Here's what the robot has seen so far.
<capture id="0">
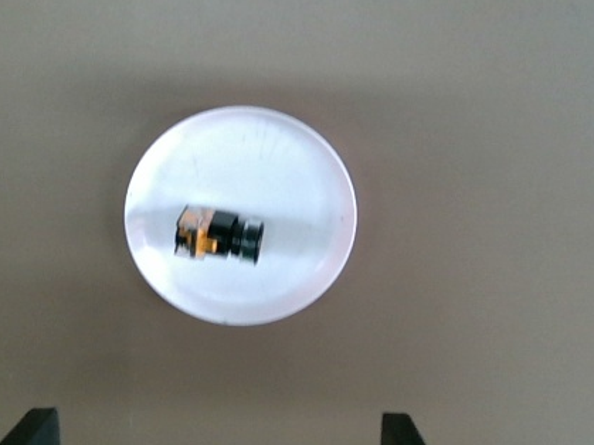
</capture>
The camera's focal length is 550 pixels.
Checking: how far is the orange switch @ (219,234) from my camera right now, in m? 0.418
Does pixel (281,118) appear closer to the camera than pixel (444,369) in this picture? Yes
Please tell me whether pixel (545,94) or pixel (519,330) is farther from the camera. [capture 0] pixel (519,330)
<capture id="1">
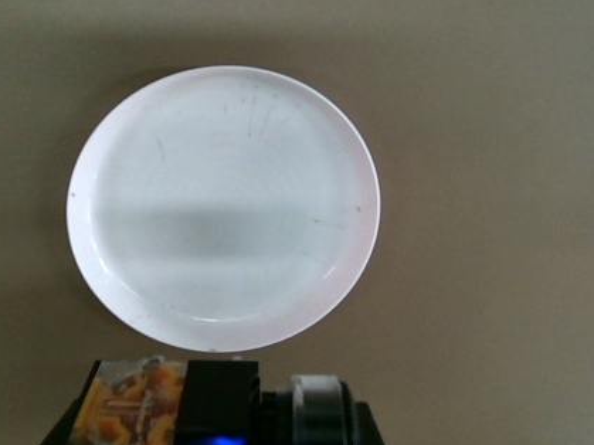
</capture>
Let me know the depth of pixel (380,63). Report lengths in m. 0.319
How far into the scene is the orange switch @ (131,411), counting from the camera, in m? 0.124
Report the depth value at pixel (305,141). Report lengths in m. 0.325
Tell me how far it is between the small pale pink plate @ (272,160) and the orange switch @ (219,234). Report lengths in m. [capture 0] 0.074
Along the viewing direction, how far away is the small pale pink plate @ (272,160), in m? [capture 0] 0.438
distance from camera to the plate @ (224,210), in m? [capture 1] 0.338
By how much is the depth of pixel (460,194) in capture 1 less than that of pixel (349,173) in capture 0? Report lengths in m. 0.086
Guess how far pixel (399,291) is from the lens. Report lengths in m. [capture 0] 0.494
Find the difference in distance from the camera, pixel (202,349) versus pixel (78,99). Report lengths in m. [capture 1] 0.062
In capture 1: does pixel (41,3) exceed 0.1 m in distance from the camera Yes
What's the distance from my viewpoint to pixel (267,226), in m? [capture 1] 0.347
